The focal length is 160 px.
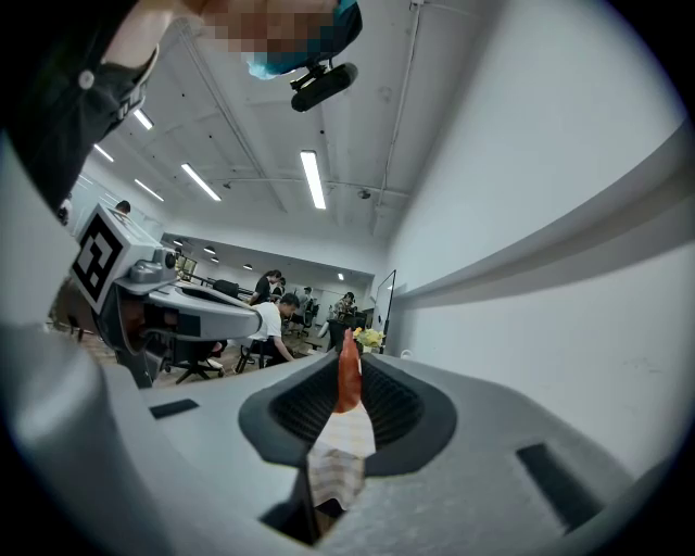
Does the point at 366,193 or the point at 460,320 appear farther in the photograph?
the point at 366,193

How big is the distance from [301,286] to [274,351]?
12.692 feet

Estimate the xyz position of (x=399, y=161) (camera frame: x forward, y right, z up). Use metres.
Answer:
(1.813, 0.656, 1.474)

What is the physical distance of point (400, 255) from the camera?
2.36 meters

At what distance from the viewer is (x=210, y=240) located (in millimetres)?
4075

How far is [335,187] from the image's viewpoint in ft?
9.06

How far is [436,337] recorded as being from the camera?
1.19m

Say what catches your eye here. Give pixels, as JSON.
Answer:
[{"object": "shrimp", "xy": [348, 371]}]

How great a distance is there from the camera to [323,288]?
546.7 cm

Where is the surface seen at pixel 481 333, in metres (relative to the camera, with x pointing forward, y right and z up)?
(0.708, 0.711, -0.309)

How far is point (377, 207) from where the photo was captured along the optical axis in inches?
105.06

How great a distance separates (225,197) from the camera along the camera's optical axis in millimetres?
3987

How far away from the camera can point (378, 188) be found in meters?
2.30

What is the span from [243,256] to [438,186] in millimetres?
6231

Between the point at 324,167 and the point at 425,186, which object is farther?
the point at 324,167

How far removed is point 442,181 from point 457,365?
1.40 metres

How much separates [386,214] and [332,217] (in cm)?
146.6

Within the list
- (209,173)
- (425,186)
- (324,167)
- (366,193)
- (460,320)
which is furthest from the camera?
(209,173)
